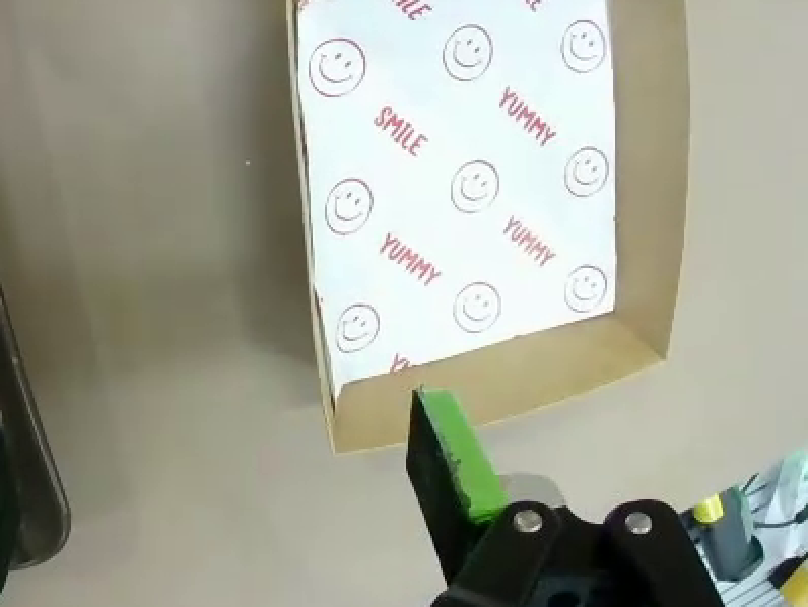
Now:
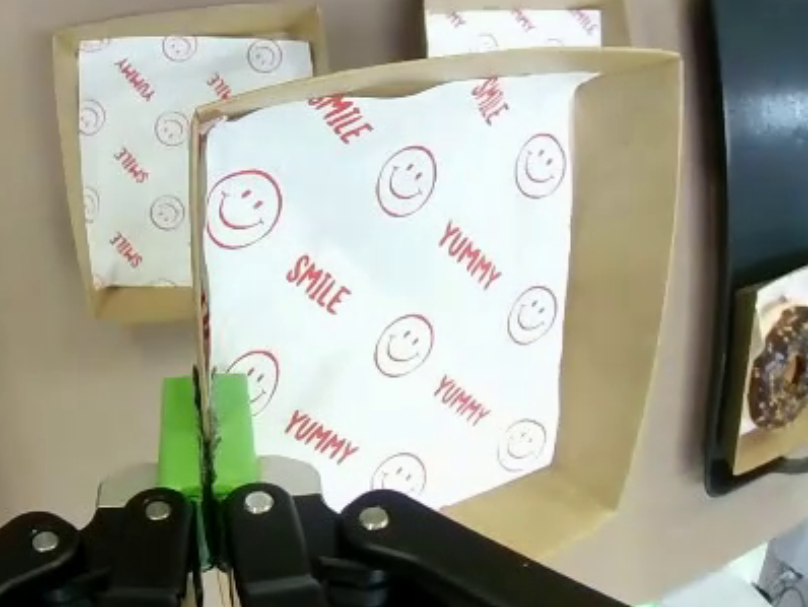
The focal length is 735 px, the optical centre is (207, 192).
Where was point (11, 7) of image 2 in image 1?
out of view
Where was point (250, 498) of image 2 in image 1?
on the gripper
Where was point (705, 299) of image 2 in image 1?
out of view
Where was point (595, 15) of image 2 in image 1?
out of view
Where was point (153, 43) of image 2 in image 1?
out of view
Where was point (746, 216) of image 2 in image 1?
out of view
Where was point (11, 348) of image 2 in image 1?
out of view
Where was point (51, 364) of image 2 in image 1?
out of view
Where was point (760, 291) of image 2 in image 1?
out of view
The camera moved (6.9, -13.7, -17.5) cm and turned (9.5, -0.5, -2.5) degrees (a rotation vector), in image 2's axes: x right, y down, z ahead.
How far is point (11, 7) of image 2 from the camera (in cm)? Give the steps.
Same point in image 1: out of view, so can't triangulate
Estimated depth ~ 36.2 cm
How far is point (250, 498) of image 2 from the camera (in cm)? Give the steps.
Same point in image 1: it moves with the camera, so can't triangulate
Estimated depth ~ 9.9 cm
